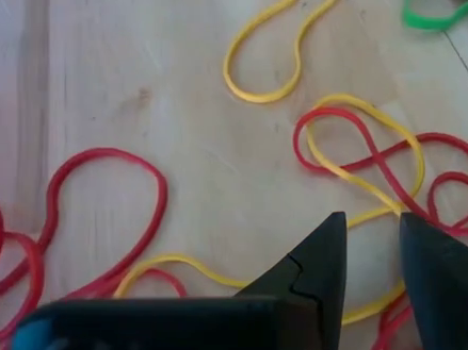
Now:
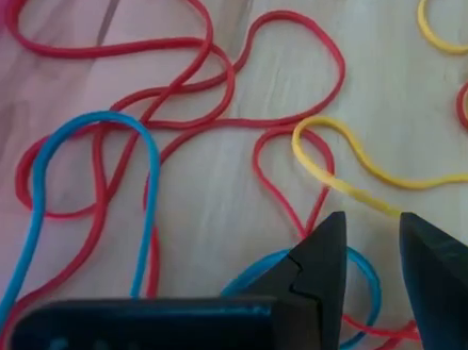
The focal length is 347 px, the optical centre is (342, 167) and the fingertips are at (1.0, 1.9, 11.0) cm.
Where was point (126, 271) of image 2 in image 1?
out of view
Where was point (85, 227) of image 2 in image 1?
out of view
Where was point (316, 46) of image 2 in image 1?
[127, 170]
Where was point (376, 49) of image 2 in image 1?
[193, 139]
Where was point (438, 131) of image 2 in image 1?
[288, 186]
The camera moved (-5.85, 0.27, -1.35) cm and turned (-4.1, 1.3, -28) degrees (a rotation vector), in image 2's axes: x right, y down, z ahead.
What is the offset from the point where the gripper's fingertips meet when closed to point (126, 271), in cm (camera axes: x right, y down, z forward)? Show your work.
In image 1: out of view, so can't triangulate
Depth by eye ≈ 9.6 cm
Right of the camera = (x - centre x) * depth / focal length = (126 - 342) * 9.6 / 347 = -6.0 cm
Down from the camera = (y - centre y) * depth / focal length = (271 - 167) * 9.6 / 347 = 2.9 cm
Offset = (right, down, depth) - fingertips = (-6.0, 2.9, 9.6) - (1.0, 1.9, 11.0) = (-7.0, 1.0, -1.4) cm
Between the fingers? no
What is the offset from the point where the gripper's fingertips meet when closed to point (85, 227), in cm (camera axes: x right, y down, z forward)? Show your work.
In image 1: out of view, so can't triangulate
Depth by eye ≈ 9.7 cm
Right of the camera = (x - centre x) * depth / focal length = (85 - 342) * 9.7 / 347 = -7.2 cm
Down from the camera = (y - centre y) * depth / focal length = (227 - 167) * 9.7 / 347 = 1.7 cm
Offset = (right, down, depth) - fingertips = (-7.2, 1.7, 9.7) - (1.0, 1.9, 11.0) = (-8.2, -0.2, -1.3) cm
Between the fingers? no
